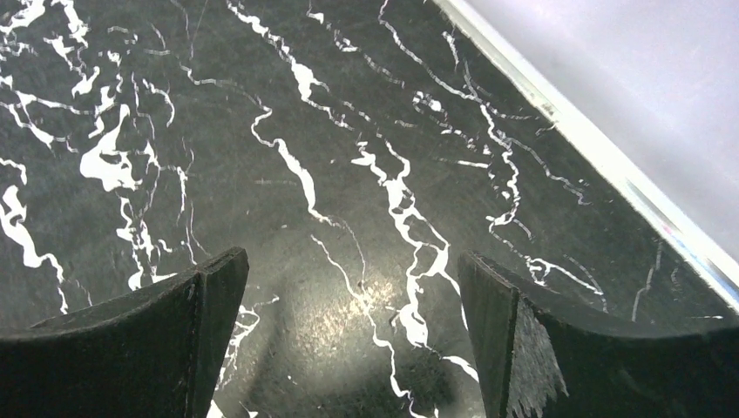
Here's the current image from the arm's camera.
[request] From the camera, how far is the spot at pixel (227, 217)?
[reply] 20.5 centimeters.
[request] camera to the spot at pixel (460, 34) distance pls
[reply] 25.5 centimeters.
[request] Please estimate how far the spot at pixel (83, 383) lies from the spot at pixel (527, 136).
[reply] 23.1 centimeters.
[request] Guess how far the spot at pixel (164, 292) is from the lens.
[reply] 9.7 centimeters.
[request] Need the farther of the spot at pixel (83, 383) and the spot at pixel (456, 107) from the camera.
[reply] The spot at pixel (456, 107).
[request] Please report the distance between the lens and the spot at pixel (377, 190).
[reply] 21.3 centimeters.
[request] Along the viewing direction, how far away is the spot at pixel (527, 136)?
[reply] 22.8 centimeters.
